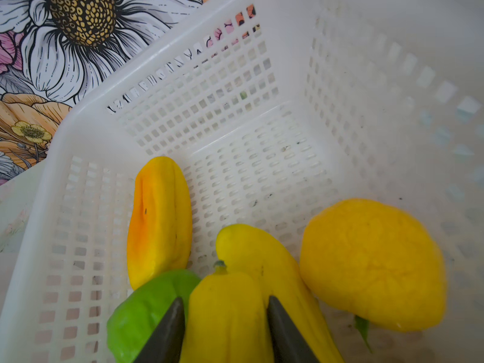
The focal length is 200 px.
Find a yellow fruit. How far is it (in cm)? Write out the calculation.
Location: (226, 313)
Edges: (188, 312), (266, 312)
Span in pixels = 266 - 188 = 78 px
Actual span ≈ 3.0 cm
Depth = focal length × actual span / span in pixels = 200 × 3.0 / 78 = 7.7 cm
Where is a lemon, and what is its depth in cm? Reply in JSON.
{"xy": [371, 266], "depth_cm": 9.6}
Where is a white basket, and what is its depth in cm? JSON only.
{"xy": [223, 92], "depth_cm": 21.2}
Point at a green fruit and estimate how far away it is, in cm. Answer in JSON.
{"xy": [144, 313], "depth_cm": 12.4}
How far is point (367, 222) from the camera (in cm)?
10.4
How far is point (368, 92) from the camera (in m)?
0.129
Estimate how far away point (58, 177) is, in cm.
18.5
